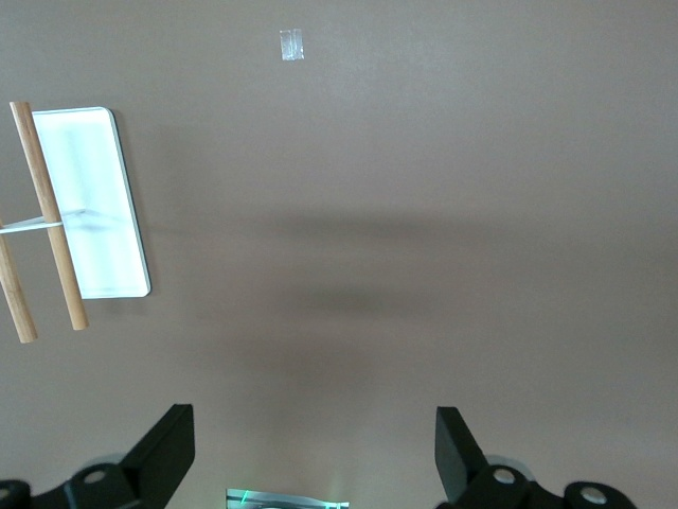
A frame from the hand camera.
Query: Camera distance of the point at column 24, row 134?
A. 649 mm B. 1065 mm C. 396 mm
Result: C.
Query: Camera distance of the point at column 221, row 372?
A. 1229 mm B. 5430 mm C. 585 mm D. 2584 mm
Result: C.
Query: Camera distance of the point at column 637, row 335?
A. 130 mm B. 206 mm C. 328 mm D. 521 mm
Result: D.
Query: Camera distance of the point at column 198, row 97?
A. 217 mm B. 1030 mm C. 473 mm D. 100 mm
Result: C.
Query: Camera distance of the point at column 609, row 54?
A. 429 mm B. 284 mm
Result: A.
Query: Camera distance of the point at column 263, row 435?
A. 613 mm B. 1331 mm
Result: A.
